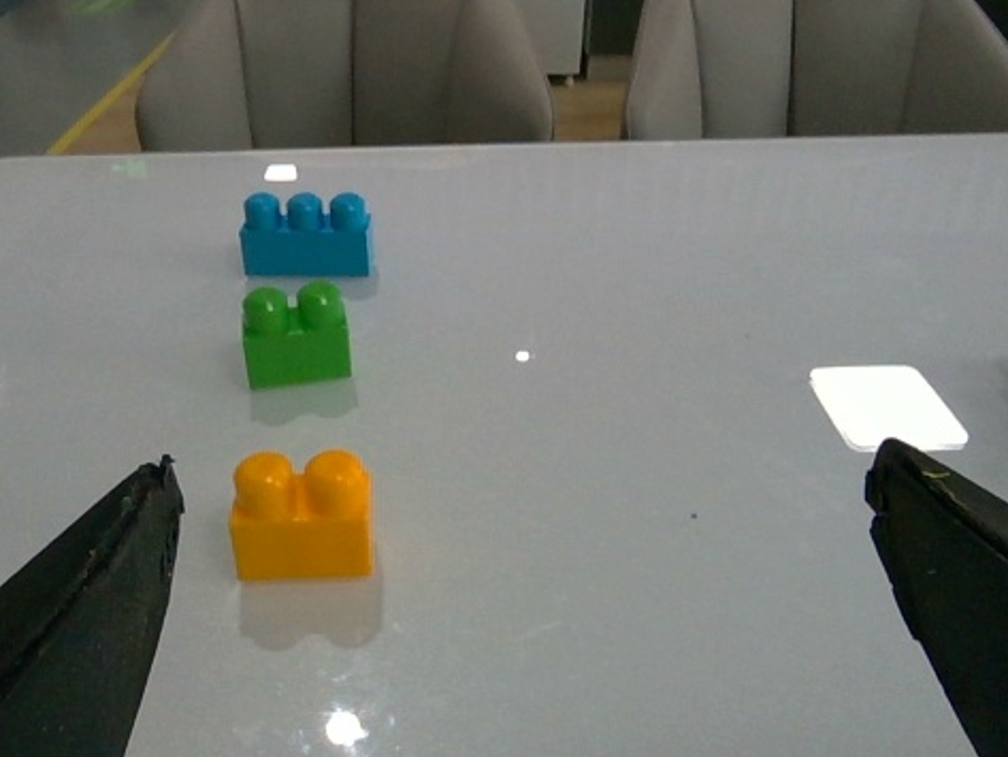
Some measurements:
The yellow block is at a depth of 37.8 centimeters.
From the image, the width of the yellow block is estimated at 6.3 centimeters.
